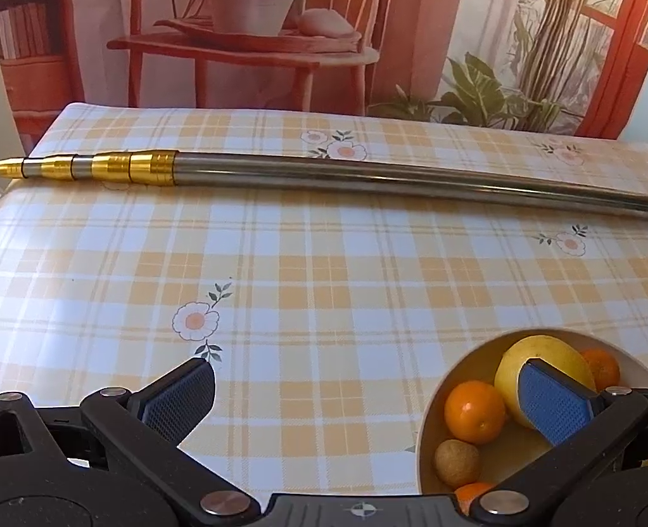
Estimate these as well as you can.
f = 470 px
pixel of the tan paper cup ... No tan paper cup visible
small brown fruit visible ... Yep
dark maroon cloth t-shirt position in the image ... No dark maroon cloth t-shirt in view
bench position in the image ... (348,266)
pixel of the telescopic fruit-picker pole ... (437,181)
